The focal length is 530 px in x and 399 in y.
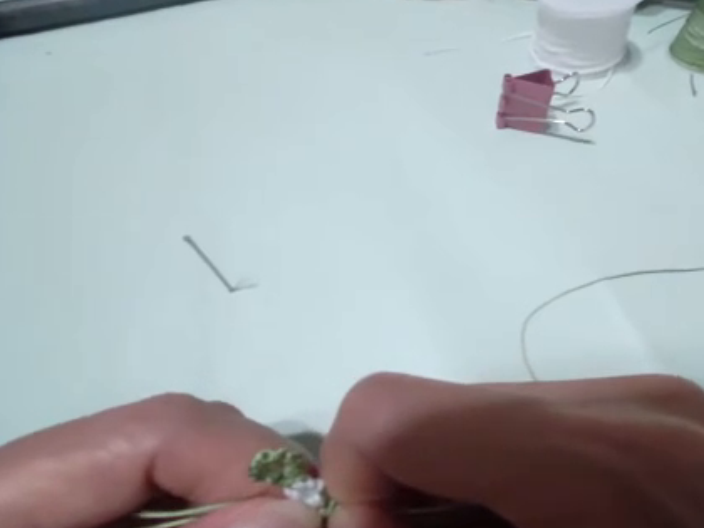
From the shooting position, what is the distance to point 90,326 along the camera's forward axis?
19.9 cm

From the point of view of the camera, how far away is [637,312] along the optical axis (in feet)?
0.525

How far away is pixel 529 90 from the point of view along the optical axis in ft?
0.636

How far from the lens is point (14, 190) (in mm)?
243

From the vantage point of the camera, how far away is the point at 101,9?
0.312 meters

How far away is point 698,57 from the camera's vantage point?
214 millimetres

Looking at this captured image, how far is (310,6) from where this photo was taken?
0.977 ft
